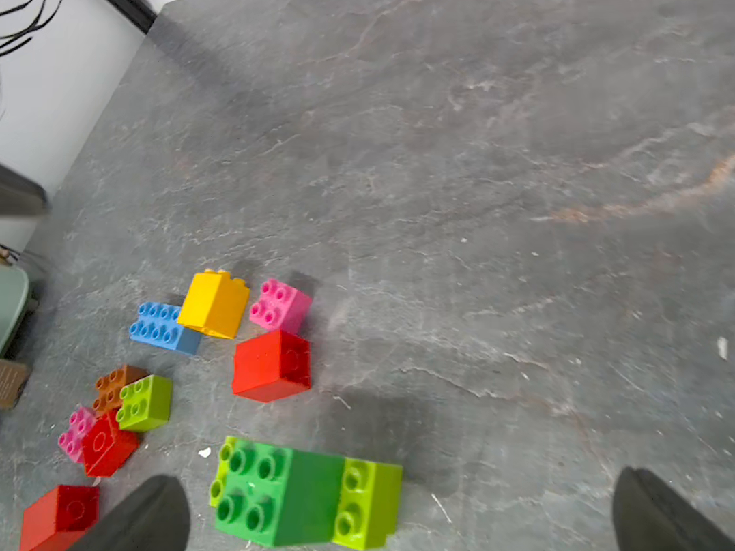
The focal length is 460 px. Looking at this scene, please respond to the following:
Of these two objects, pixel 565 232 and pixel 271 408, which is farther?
pixel 271 408

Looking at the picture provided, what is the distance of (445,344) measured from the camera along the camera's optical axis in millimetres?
275

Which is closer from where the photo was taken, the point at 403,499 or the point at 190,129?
the point at 403,499

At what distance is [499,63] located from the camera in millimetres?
328

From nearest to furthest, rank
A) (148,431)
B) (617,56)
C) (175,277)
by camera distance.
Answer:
(617,56) < (148,431) < (175,277)

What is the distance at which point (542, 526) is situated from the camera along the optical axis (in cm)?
21.8

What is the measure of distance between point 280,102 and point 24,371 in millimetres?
368

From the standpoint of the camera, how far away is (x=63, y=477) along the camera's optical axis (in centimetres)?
41.9

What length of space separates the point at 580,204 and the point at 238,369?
236 mm

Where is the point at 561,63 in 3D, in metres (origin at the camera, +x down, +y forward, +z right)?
(-0.138, 0.299, 0.135)

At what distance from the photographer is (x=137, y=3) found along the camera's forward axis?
75.4 cm

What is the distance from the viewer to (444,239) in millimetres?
300

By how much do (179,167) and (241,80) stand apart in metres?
0.12

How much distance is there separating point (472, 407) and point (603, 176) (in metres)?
0.15

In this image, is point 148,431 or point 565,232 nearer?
point 565,232

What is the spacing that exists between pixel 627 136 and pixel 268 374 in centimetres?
25.7

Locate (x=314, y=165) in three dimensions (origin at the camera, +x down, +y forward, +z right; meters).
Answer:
(-0.091, 0.397, -0.045)

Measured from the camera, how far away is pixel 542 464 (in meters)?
0.23

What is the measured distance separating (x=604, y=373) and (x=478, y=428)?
7.0 cm

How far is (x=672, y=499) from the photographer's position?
0.266ft

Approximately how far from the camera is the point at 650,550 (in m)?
0.09

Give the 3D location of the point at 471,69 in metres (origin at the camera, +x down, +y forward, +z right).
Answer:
(-0.151, 0.341, 0.081)

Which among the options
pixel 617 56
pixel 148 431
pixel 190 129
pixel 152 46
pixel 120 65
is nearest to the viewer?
pixel 617 56
